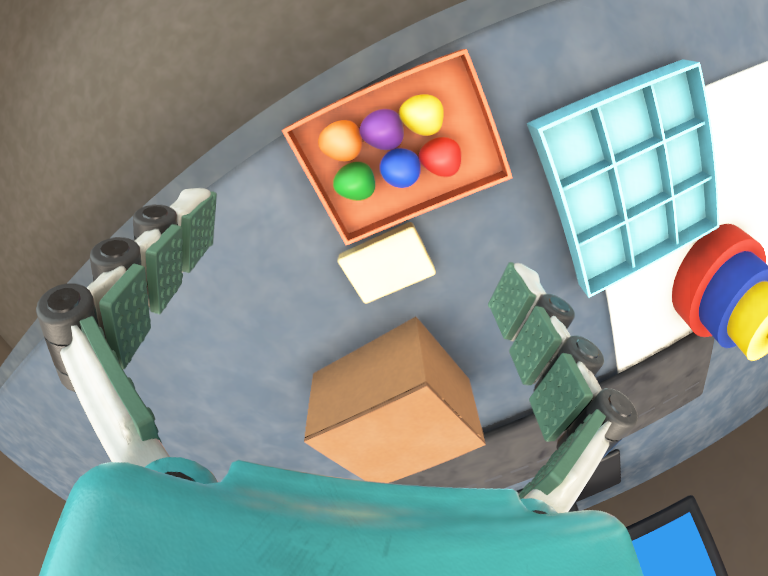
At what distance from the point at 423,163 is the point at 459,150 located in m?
0.03

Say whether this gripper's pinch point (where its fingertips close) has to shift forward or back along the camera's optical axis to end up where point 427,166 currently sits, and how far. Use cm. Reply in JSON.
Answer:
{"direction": "forward", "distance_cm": 13.5}

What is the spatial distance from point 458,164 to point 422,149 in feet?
0.10

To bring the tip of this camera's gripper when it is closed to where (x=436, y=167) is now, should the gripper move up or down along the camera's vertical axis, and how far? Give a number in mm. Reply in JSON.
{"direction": "up", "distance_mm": 75}

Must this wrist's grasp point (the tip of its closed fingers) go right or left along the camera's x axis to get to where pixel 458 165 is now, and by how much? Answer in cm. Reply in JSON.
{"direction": "right", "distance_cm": 6.5}

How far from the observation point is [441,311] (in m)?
0.39

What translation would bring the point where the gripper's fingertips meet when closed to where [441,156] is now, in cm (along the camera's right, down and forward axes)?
(5.1, -8.2, 12.4)

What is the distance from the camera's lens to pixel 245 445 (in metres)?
0.52

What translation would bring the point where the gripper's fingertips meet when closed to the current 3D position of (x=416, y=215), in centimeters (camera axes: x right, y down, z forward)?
(3.5, -4.5, 16.6)

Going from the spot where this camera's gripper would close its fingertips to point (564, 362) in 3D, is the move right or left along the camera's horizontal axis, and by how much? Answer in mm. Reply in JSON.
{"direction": "right", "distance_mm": 62}

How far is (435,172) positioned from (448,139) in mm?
28

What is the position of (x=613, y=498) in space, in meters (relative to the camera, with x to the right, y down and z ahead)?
(1.211, 1.110, 1.600)

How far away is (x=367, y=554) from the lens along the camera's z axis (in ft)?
0.12

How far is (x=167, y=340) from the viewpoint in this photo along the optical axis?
40.6 centimetres

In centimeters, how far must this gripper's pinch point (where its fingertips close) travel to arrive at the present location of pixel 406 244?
18.9

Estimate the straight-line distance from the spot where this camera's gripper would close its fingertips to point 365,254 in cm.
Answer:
19.0

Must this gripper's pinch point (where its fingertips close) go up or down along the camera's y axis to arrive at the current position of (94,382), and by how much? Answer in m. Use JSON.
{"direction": "down", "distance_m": 0.033}

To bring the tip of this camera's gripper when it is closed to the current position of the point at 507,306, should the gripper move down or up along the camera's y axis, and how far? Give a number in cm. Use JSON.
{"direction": "down", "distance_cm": 2.2}

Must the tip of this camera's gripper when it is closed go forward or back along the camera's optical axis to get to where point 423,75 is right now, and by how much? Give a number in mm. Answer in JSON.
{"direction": "forward", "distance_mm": 117}

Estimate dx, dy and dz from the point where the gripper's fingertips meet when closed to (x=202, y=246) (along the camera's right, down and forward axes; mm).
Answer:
(-57, 0, -19)
